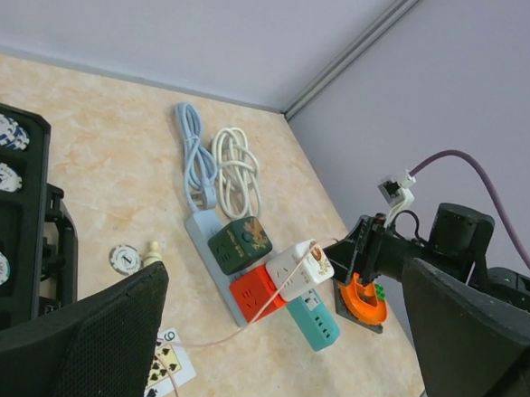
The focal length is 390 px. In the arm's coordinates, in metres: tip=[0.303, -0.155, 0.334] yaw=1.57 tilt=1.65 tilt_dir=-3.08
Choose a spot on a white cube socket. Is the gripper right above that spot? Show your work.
White cube socket: at (313, 273)
Spot straight below the gripper: below the image
Offset right in the image: about 0.192 m
Offset up in the image: about 0.195 m
Image right, in the arm's axes = (cos(yaw), sin(yaw)) = (cos(1.57), sin(1.57)) = (0.001, 1.000)
Image up, in the arm's axes = (-sin(yaw), cos(yaw)) = (-1.000, 0.001)
Move = offset right * image right + offset up * image up = 0.192 * (0.001, 1.000) + 0.195 * (-1.000, 0.001) = (-0.195, 0.192) m
New position = tip + move = (0.303, -0.155) + (-0.195, 0.192) = (0.108, 0.037) m
Distance to move = sqrt((-0.195)^2 + 0.192^2) = 0.274 m
Lined up (within 0.02 m)? 0.274 >= 0.02, so no
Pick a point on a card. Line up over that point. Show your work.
Card: at (172, 354)
Spot straight below the gripper: below the image
Offset right in the image: about 0.102 m
Offset up in the image: about 0.117 m
Image right, in the arm's axes = (cos(yaw), sin(yaw)) = (cos(1.57), sin(1.57)) = (0.001, 1.000)
Image up, in the arm's axes = (-sin(yaw), cos(yaw)) = (-1.000, 0.001)
Move = offset right * image right + offset up * image up = 0.102 * (0.001, 1.000) + 0.117 * (-1.000, 0.001) = (-0.117, 0.102) m
New position = tip + move = (0.303, -0.155) + (-0.117, 0.102) = (0.186, -0.053) m
Distance to move = sqrt((-0.117)^2 + 0.102^2) = 0.155 m
Lined up before the move (within 0.02 m)? 0.155 >= 0.02, so no
